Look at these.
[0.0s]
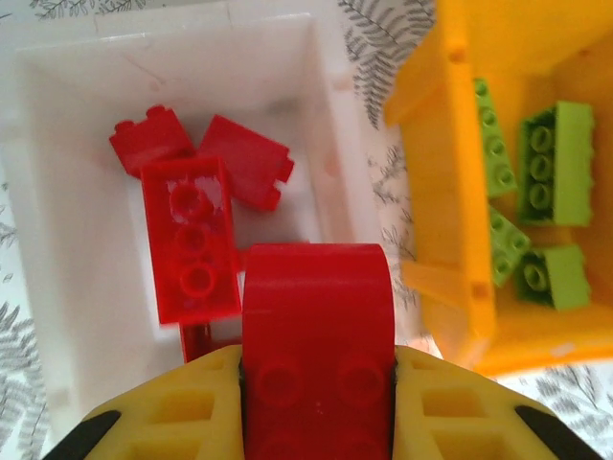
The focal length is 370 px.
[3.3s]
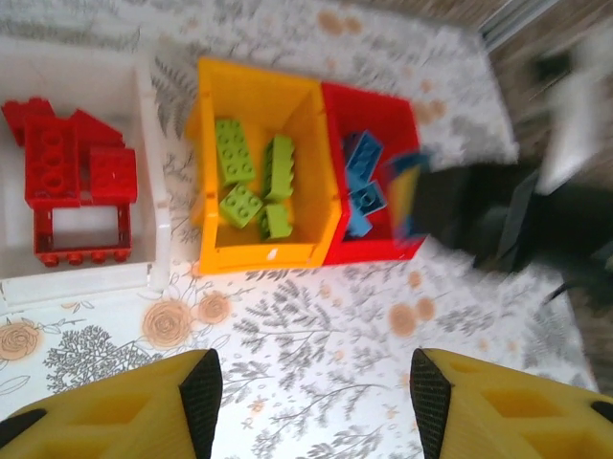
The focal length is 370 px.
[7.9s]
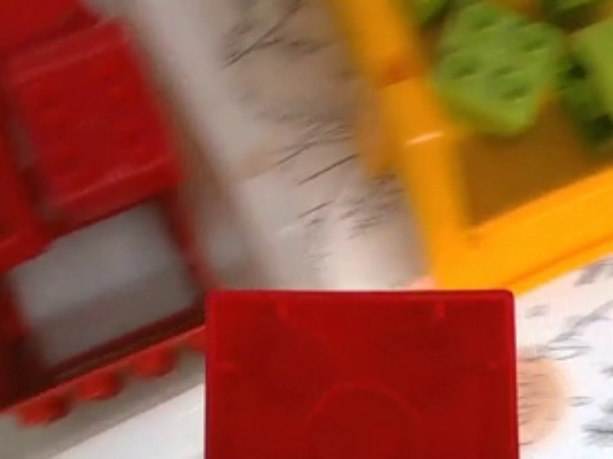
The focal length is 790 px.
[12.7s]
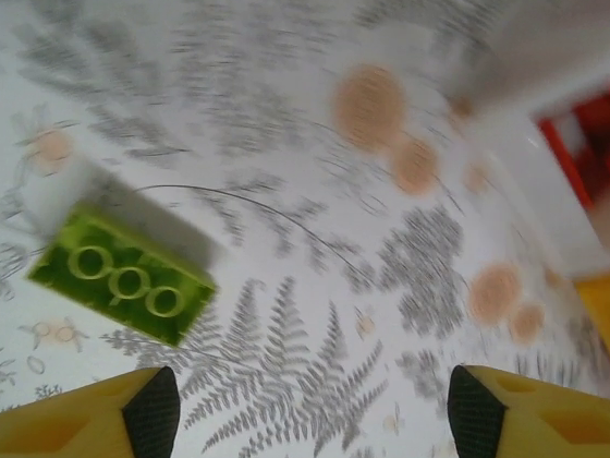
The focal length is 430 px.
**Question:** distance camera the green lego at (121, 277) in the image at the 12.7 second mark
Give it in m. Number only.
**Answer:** 0.166

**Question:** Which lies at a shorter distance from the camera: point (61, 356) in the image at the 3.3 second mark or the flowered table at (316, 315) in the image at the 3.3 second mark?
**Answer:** point (61, 356) in the image at the 3.3 second mark

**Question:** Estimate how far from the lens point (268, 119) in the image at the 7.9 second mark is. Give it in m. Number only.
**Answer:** 0.249

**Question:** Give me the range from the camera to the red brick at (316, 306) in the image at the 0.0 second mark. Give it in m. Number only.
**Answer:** 0.078

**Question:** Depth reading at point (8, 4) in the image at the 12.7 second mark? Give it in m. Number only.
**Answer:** 0.150

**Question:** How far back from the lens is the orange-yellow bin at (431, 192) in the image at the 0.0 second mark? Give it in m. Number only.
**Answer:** 0.179

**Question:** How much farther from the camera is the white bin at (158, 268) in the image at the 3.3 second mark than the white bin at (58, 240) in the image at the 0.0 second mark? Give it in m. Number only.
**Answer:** 0.161

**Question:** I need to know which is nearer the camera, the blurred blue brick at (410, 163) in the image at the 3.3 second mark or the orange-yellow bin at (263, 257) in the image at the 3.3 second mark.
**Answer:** blurred blue brick

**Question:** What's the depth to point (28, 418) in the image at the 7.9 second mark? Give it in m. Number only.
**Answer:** 0.200

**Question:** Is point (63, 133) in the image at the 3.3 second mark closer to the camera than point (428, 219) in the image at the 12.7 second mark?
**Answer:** No.

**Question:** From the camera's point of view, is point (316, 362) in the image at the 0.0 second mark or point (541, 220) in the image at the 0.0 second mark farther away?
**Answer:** point (541, 220) in the image at the 0.0 second mark

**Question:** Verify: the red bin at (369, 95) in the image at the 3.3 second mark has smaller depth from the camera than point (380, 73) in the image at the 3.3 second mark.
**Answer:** Yes.

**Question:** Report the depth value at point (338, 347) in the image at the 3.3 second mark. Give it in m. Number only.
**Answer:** 0.392

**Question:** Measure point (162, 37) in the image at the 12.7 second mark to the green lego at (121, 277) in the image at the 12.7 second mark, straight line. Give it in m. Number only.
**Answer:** 0.097

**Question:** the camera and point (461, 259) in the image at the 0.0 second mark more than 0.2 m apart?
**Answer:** No.

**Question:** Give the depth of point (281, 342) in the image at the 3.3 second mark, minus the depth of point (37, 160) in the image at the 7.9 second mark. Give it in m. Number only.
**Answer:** 0.173

